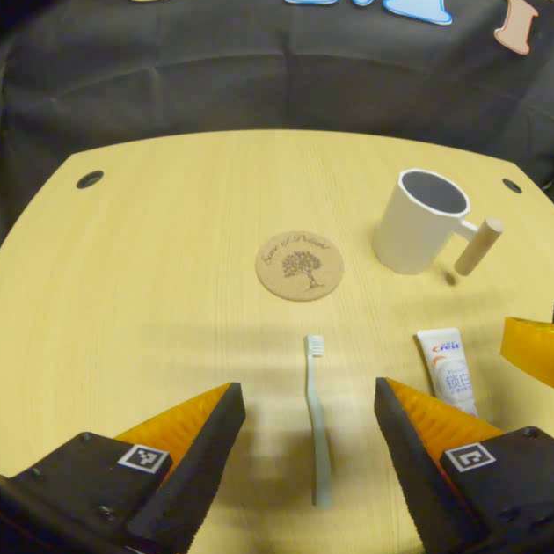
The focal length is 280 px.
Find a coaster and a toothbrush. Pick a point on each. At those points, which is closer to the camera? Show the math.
Coaster: at (296, 258), depth ≈ 30.2 cm
Toothbrush: at (316, 346), depth ≈ 24.1 cm
Depths: 24.1 < 30.2
Closer to the camera: toothbrush
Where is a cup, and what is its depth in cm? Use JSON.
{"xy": [410, 240], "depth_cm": 26.7}
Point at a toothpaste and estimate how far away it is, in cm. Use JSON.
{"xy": [441, 341], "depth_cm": 23.8}
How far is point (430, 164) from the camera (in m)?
0.50
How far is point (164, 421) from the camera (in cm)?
9.2
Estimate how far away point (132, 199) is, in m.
0.35
